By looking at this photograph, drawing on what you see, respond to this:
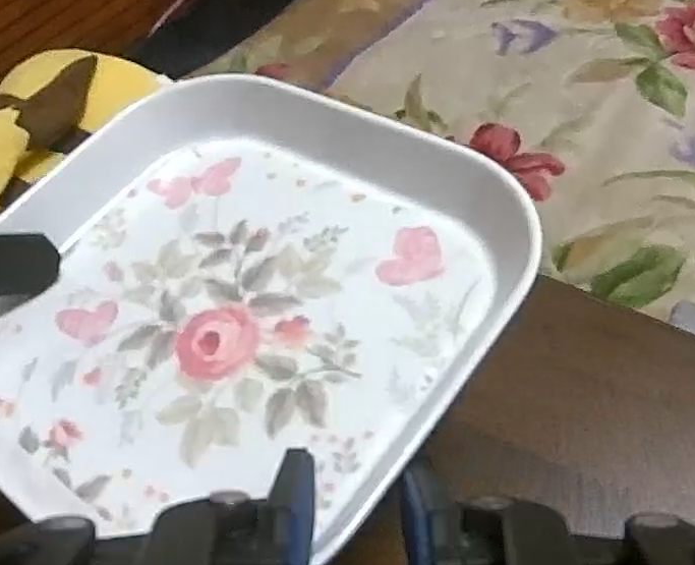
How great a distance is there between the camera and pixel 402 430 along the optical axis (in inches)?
6.18

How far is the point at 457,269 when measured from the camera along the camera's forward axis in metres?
0.18

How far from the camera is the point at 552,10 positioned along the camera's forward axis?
97.7 centimetres

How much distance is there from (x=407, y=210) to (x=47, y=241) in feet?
0.32

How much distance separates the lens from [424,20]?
96.5 cm

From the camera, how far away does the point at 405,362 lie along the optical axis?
16.8cm

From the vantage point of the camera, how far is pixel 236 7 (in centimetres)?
98.4

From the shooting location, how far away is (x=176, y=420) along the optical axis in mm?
169

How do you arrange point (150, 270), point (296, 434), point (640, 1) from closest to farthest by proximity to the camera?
point (296, 434)
point (150, 270)
point (640, 1)

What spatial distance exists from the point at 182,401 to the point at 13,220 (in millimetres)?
71

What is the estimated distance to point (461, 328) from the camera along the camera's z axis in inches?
6.79

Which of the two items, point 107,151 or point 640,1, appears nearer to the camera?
point 107,151

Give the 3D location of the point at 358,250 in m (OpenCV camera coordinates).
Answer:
(0.003, -0.008, 0.187)

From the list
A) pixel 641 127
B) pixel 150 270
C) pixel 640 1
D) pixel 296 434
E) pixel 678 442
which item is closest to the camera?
pixel 296 434

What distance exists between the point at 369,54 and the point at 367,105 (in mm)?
106

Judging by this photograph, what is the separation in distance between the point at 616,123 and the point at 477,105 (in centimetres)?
16.1

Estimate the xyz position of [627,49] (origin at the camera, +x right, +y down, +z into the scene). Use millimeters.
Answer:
(363, -305, 896)

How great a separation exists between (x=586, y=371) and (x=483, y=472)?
0.06 m

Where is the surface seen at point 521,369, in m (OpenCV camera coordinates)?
(0.066, 0.033, 0.278)

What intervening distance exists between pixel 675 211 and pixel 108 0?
763 millimetres

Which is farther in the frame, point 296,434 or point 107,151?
point 107,151

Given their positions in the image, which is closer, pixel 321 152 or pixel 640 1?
pixel 321 152

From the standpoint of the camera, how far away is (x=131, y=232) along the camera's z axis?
7.92 inches
